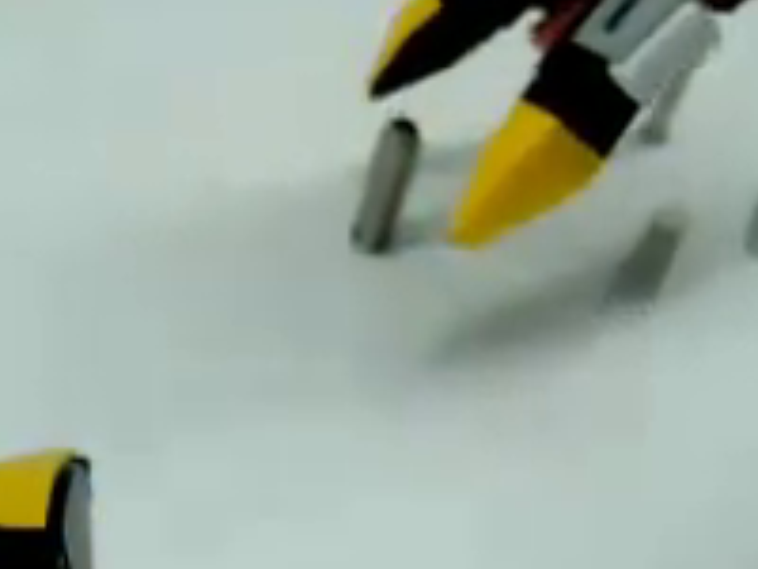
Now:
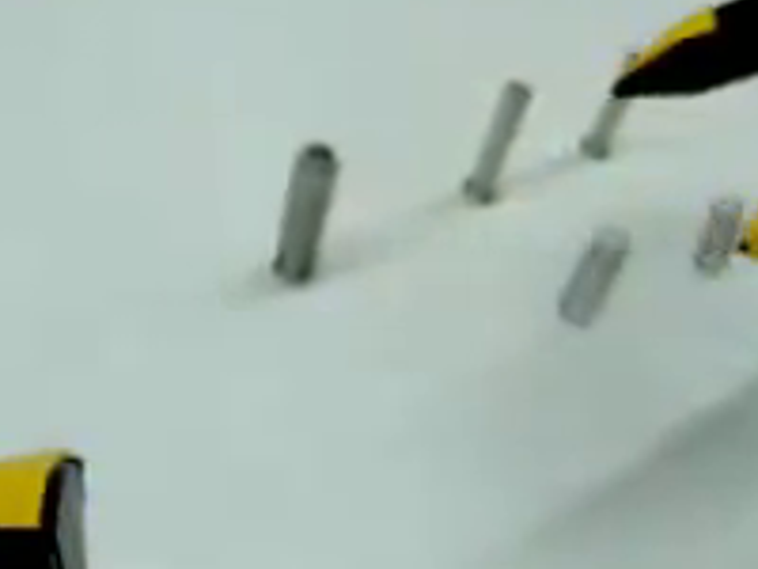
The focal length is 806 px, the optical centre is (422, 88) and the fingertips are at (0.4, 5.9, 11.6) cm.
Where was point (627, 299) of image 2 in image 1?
[678, 284]
